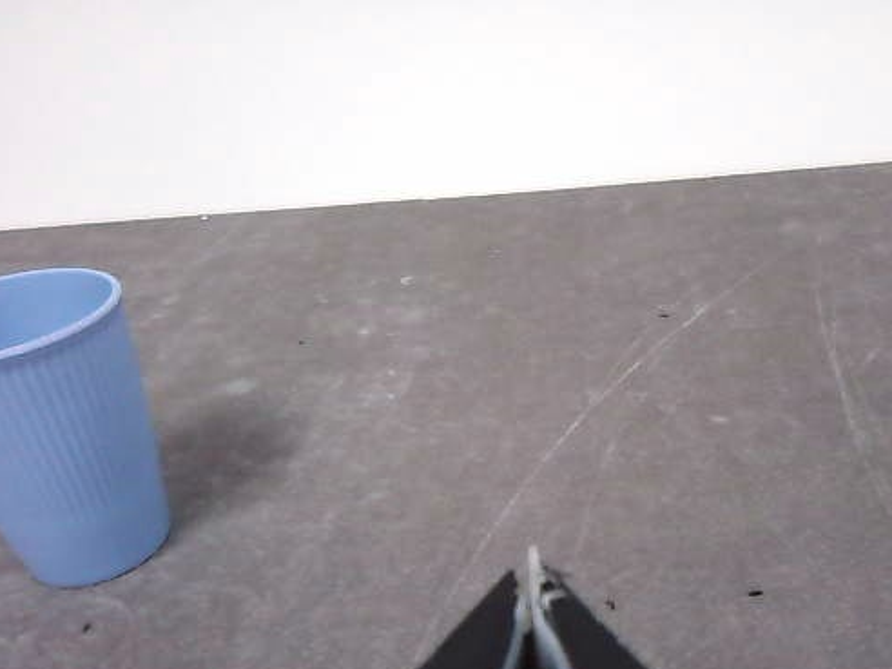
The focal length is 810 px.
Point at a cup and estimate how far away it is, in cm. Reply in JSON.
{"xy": [44, 426], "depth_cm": 28.1}
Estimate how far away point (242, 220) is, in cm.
71.2
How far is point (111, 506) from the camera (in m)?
0.311
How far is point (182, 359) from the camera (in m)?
0.486
